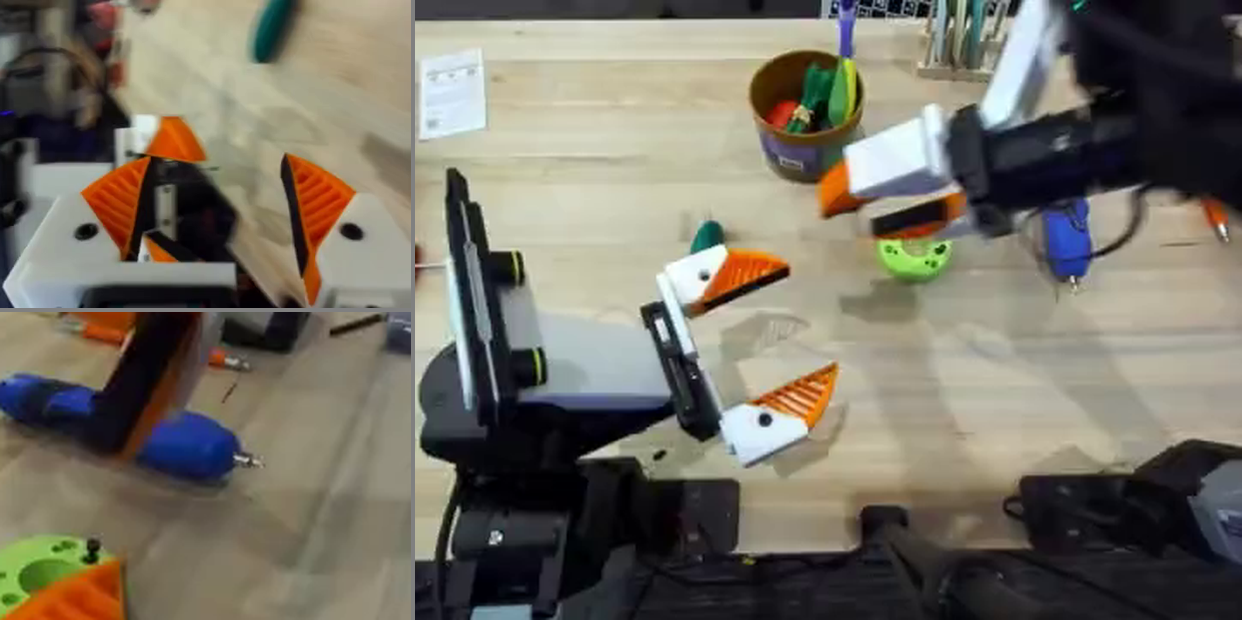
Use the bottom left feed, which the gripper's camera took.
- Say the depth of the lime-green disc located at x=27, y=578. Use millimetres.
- Looks like 413 millimetres.
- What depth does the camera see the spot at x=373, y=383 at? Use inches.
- Approximately 30.1 inches.
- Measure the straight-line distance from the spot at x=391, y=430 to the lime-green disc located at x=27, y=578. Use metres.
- Approximately 0.384 metres.
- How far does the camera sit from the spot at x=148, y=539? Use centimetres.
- Around 48.6 centimetres.
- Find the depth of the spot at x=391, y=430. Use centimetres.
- 67.5 centimetres, roughly.
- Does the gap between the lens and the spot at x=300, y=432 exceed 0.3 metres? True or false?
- true
